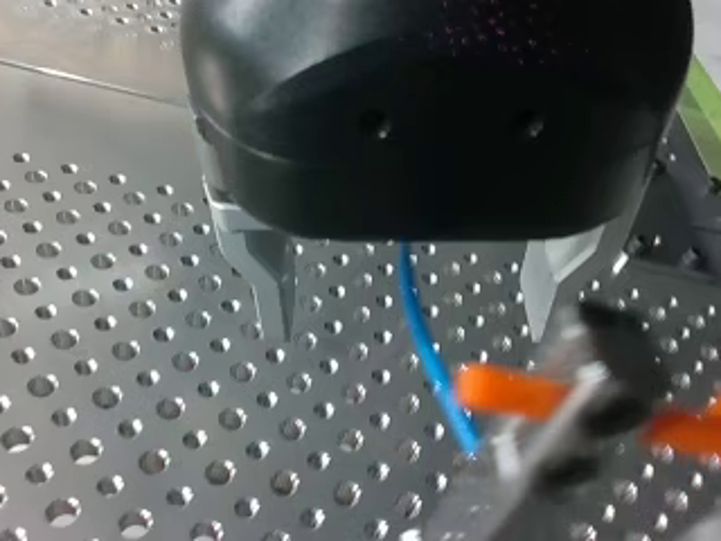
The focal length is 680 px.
In camera coordinates, point (x=695, y=104) has a depth of 50.2cm.
The picture puts point (x=672, y=332) at a depth of 31.1cm.
Measured from the camera, point (x=161, y=204) is 29.2cm away.
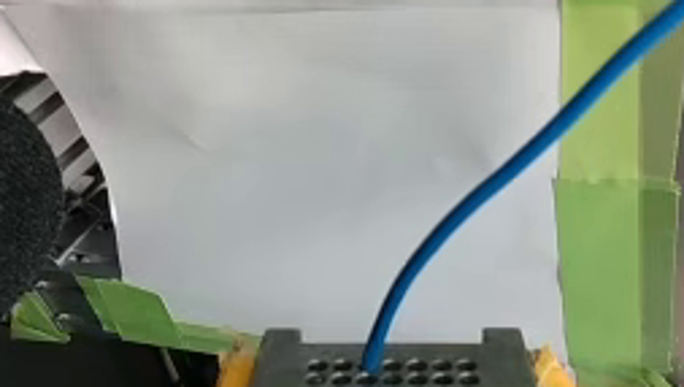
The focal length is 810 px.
In camera coordinates, point (x=414, y=79) has a depth of 30.2cm.
The picture puts point (x=296, y=263) at a depth of 40.4cm.
Measured from the camera, point (x=623, y=144) is 28.0cm away.
